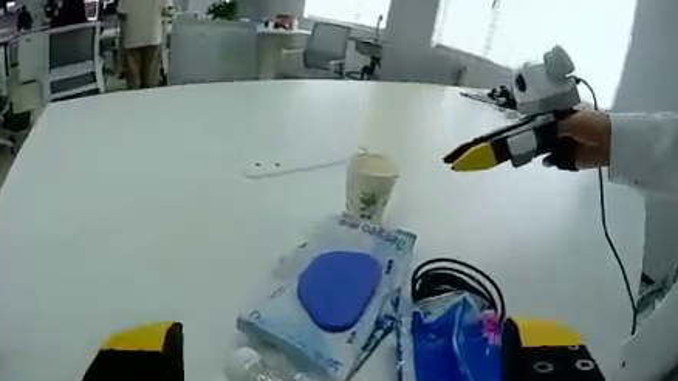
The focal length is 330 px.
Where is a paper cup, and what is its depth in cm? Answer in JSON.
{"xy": [372, 172], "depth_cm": 41.8}
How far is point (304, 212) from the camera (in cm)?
44.5
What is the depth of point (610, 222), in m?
0.59
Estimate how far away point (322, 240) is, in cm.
37.2
